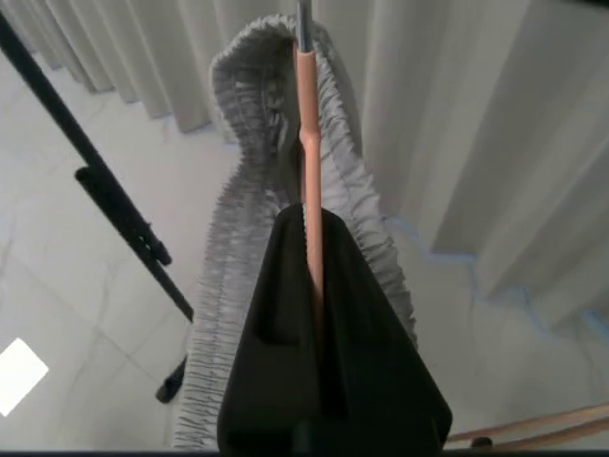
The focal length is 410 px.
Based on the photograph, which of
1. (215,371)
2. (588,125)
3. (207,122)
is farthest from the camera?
(207,122)

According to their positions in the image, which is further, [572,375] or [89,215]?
[89,215]

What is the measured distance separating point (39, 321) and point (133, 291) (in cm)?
29.1

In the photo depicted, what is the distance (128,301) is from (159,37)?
0.82 m

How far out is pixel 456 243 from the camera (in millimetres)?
1175

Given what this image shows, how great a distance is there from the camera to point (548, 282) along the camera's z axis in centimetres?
108.3

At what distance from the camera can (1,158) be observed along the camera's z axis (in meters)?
1.54

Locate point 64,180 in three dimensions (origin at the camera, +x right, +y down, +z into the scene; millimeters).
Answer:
(-903, -180, 1468)

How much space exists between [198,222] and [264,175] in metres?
1.19

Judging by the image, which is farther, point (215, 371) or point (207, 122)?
point (207, 122)

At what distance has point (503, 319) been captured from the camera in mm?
1167

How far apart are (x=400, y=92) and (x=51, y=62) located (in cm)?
169.8

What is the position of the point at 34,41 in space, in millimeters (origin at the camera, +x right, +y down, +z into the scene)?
(-1187, -826, 1700)

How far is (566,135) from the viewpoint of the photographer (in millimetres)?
772

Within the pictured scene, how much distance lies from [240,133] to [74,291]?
1.25 m

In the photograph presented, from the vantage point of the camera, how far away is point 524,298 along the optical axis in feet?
3.90

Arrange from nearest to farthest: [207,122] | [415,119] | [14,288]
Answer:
[415,119] → [14,288] → [207,122]

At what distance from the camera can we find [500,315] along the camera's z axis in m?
1.17

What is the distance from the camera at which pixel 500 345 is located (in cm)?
112.8

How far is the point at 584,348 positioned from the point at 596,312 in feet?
0.33

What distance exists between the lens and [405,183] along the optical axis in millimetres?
1152

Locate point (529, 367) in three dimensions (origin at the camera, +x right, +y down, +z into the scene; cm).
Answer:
(58.0, 35.9, 109.8)

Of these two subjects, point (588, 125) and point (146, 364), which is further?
point (146, 364)
